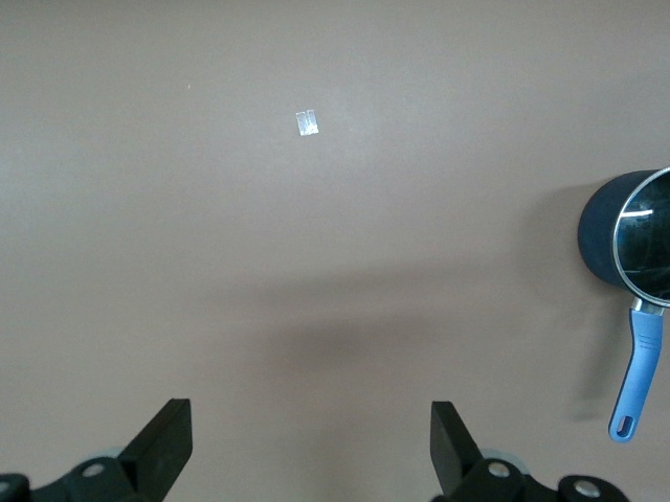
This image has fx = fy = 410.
Quick check: how far is the point at (x=492, y=311) from the point at (x=110, y=181) (cm)? Digits only.
55.7

Please tell me the depth of the point at (x=485, y=297) as seen from the camera. Give it in cm. Digits only.
56.4

How far is the point at (x=243, y=369) to the point at (x=485, y=297) (cm)? Digits only.
36.0

From the camera, how far is the point at (x=103, y=445) (cm)? Digits only.
61.3

Estimate depth: the point at (x=492, y=311). Give it in cm. Digits only.
56.7

